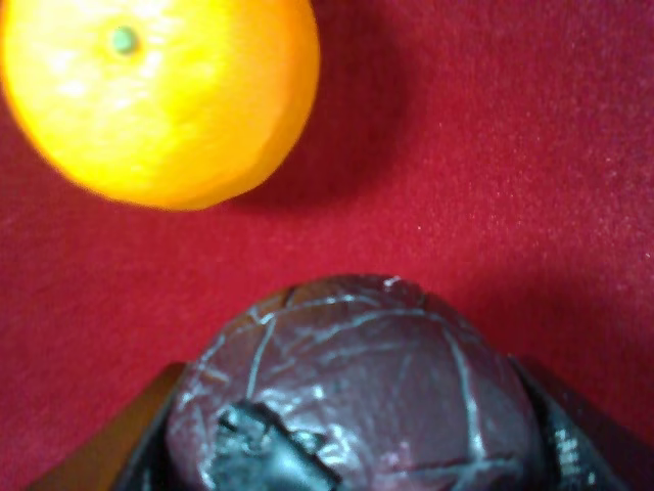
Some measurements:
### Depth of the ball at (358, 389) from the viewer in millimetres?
About 78 mm.

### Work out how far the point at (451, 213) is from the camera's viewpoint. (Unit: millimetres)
About 202 mm.

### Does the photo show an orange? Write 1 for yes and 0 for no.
1

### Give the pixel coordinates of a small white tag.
Not found.

